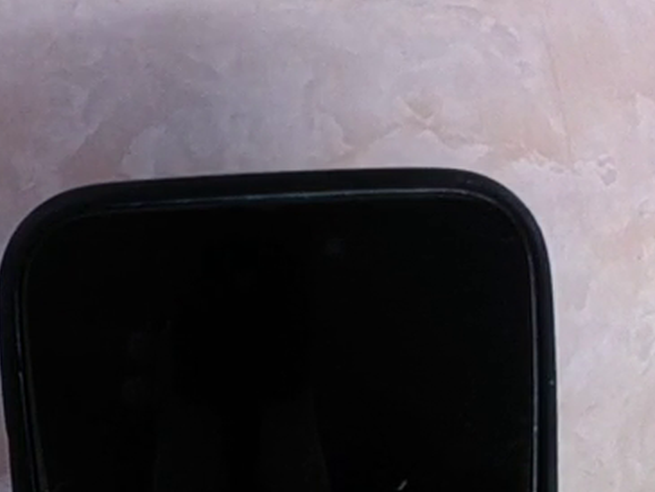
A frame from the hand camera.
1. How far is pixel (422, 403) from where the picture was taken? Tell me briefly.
Somewhere near 3.1 in.
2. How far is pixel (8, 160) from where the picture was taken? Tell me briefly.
Somewhere near 4.8 in.
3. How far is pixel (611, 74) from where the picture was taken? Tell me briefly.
Somewhere near 7.2 in.
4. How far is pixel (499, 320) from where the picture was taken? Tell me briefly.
Somewhere near 3.2 in.
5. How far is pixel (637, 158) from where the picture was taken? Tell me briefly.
Somewhere near 7.1 in.
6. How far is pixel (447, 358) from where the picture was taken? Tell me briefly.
Somewhere near 3.1 in.
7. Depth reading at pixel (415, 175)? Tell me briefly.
Around 3.3 in.
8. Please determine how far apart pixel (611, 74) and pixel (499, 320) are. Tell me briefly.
Approximately 5.4 in.
